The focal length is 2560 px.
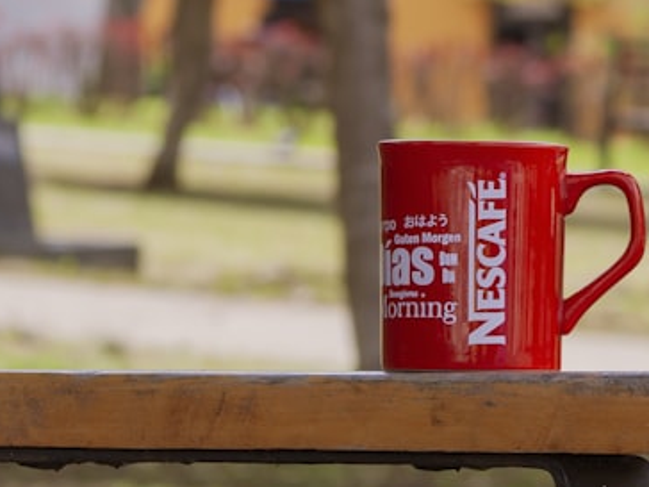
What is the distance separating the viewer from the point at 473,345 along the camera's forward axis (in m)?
1.60

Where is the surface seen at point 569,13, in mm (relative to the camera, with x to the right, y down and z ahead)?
(3473, -3262, 36190)

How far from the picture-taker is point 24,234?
12.5m

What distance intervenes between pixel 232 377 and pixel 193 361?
757cm

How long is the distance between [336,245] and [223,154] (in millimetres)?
8557

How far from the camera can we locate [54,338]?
31.3 ft

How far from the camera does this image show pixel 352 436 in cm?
147

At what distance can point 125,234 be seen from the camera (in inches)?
572

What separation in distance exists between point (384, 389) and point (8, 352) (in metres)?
7.42

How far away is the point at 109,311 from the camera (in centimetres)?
1072

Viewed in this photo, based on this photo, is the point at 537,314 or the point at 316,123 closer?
the point at 537,314

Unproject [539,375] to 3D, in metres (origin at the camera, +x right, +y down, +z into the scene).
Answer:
(0.12, 0.08, 1.45)

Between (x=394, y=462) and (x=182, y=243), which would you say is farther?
(x=182, y=243)

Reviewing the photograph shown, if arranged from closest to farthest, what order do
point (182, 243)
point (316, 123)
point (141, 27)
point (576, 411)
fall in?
point (576, 411) < point (182, 243) < point (316, 123) < point (141, 27)

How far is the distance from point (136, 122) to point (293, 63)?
1861mm

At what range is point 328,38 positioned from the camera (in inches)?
299

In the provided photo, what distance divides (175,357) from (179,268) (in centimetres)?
377

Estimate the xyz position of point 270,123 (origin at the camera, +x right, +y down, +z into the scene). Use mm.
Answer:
(-573, -1262, 27117)

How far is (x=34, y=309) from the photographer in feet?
34.4

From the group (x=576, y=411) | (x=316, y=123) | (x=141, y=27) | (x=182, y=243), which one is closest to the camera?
(x=576, y=411)

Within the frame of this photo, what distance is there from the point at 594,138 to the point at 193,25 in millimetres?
8352

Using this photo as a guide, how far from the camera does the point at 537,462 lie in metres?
1.45

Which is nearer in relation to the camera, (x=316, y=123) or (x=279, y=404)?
(x=279, y=404)
